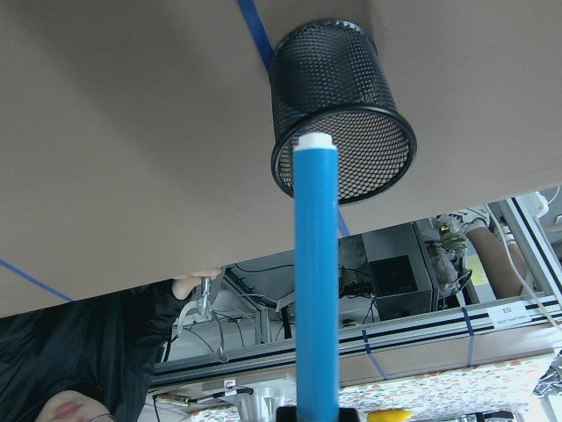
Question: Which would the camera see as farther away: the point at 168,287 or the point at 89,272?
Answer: The point at 168,287.

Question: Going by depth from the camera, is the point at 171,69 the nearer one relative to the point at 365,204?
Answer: Yes.

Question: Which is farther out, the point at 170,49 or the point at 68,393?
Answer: The point at 68,393.

